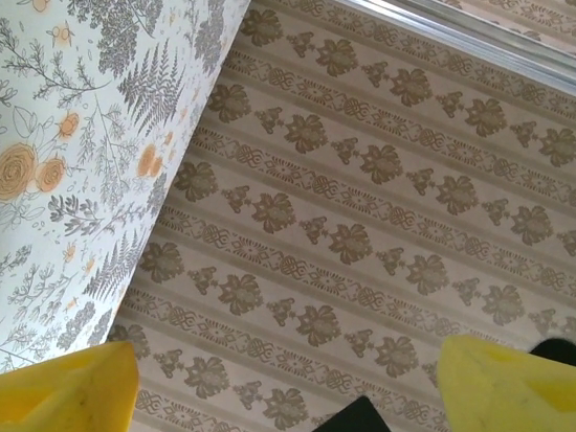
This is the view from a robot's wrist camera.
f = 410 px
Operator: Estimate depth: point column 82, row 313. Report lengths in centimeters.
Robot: 45.8 centimetres
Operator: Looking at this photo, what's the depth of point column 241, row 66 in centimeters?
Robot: 67.6 centimetres
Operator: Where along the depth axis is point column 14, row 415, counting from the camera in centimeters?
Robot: 7.3 centimetres
